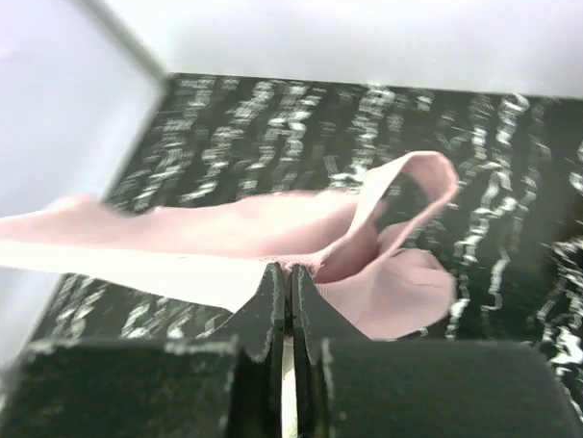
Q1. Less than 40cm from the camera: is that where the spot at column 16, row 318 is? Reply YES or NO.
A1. NO

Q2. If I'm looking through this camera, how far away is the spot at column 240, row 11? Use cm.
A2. approx. 63.0cm

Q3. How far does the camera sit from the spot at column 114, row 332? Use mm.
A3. approx. 666mm

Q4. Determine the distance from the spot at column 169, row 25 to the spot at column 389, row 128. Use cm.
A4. approx. 47.5cm

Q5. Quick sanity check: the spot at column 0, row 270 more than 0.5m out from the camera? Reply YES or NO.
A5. YES

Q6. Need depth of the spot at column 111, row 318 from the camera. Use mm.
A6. approx. 682mm

